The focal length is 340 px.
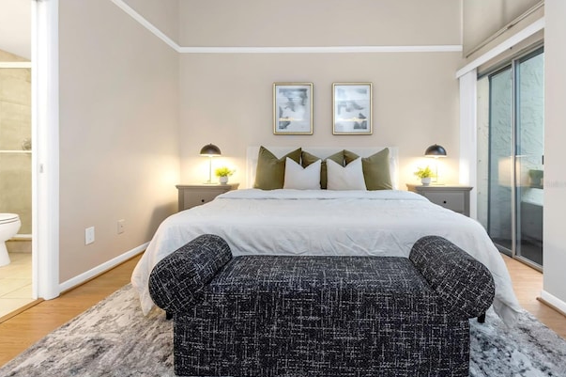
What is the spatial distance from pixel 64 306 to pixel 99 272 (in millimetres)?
660

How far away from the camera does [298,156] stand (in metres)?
3.97

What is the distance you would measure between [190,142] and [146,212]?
1176mm

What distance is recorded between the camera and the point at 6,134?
3.84m

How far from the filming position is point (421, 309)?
1.39 m

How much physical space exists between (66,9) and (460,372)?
3294 mm

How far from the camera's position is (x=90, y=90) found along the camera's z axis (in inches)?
108

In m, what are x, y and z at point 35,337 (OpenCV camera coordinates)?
(-1.34, 0.81, 1.82)

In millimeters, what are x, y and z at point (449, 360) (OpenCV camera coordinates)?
(680, 703, 1402)

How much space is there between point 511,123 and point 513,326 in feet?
7.51

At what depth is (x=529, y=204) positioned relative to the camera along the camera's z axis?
318cm

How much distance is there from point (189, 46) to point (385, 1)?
2.56 metres

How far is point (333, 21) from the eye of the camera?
4.26 meters

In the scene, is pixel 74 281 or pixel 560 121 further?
pixel 74 281

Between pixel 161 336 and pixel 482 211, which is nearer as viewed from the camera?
pixel 161 336

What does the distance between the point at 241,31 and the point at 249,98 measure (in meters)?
0.86

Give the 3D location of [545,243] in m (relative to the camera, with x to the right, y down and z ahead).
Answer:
(1.78, 0.37, 2.32)

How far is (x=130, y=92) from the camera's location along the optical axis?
10.9 ft

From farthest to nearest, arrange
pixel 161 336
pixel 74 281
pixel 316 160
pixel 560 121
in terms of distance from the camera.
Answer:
pixel 316 160
pixel 74 281
pixel 560 121
pixel 161 336

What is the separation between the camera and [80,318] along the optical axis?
2.05 m

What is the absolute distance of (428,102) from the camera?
14.0 feet

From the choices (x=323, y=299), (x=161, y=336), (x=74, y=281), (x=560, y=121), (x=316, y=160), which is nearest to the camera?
(x=323, y=299)

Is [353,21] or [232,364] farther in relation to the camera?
[353,21]
